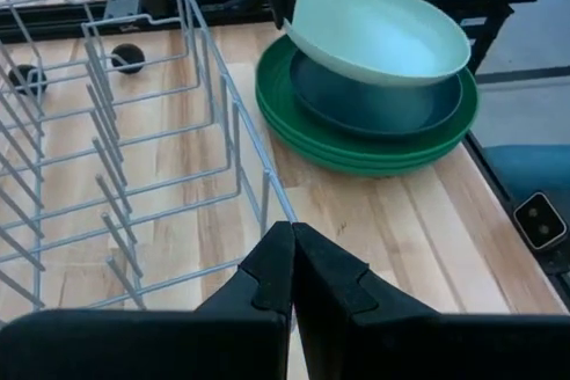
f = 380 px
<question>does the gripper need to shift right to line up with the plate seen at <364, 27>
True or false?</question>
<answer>True</answer>
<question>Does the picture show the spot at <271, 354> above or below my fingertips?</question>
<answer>Below</answer>
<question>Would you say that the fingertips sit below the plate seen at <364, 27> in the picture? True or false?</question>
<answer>True</answer>
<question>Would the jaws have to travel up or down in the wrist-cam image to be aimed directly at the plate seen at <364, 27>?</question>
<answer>Up</answer>
